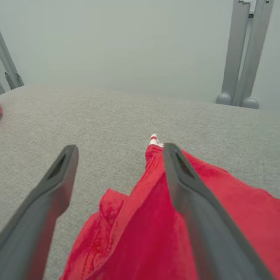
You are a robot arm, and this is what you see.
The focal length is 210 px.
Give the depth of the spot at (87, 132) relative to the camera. 0.321m
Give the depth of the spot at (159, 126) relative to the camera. 0.320m
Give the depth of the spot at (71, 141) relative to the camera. 0.306m
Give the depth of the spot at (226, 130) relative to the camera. 0.304m
